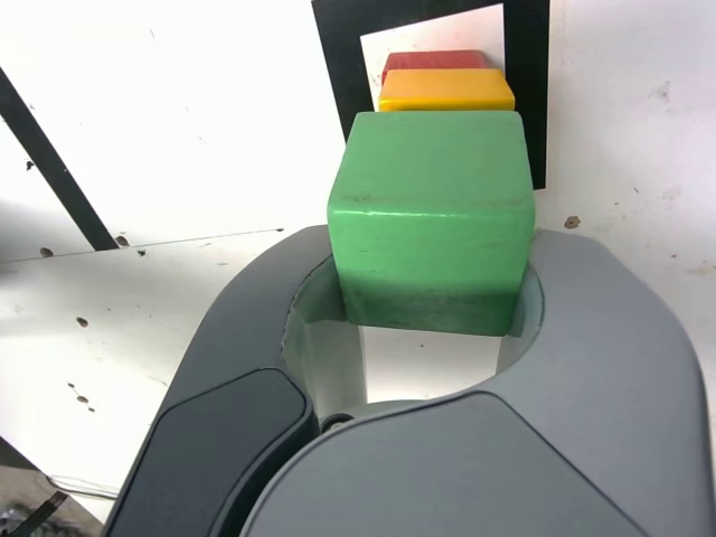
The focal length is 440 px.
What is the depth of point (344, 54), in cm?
20.0
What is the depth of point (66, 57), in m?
0.219
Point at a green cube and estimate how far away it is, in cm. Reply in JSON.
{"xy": [431, 213], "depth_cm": 8.5}
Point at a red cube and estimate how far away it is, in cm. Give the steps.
Pixel: (435, 60)
Opposite edges: (384, 68), (485, 54)
Apparent size = √((485 - 384)² + (68 - 54)²) = 102 px
True size ≈ 4.4 cm
Depth = focal length × true size / apparent size = 440 × 4.4 / 102 = 19.0 cm
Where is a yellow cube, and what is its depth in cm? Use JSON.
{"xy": [444, 90], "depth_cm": 13.7}
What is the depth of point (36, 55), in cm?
22.1
